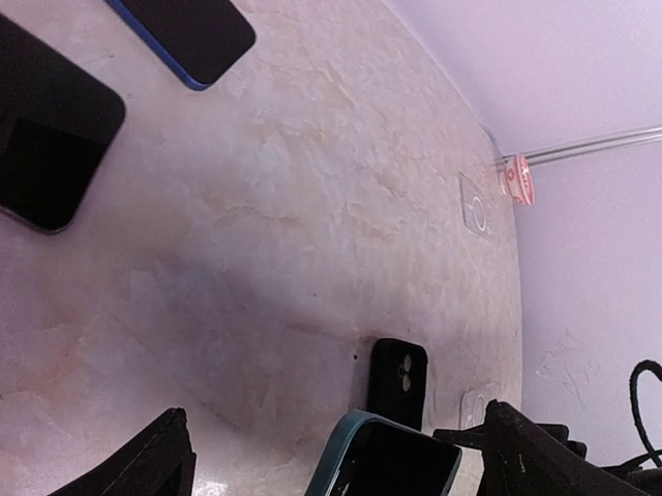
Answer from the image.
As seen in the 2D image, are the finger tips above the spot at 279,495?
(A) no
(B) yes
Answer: (B) yes
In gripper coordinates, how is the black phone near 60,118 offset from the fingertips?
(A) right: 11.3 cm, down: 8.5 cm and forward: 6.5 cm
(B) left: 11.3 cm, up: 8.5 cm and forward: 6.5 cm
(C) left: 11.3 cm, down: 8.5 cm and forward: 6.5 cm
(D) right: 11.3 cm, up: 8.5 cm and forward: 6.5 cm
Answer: (B) left: 11.3 cm, up: 8.5 cm and forward: 6.5 cm
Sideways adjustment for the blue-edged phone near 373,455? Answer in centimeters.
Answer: right: 1.3 cm
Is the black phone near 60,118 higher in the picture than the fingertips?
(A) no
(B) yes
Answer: (B) yes
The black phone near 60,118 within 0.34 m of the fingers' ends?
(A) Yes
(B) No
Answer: (A) Yes
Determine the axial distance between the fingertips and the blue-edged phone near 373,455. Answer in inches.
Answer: 0.2 in
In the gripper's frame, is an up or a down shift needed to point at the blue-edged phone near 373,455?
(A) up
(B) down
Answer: (B) down
